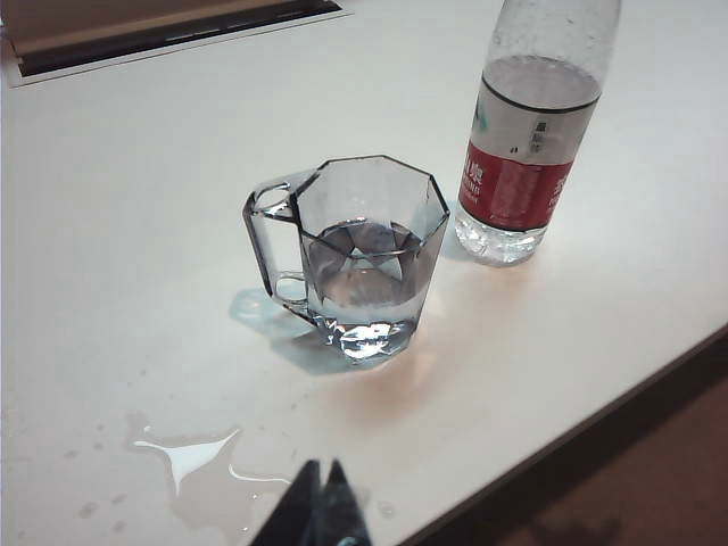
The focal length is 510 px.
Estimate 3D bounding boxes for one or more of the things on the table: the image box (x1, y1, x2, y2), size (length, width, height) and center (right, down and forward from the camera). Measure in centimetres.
clear glass mug: [243, 156, 449, 363]; [10.2, 6.6, 10.1]; [-1.0, -0.1, 29.9] cm

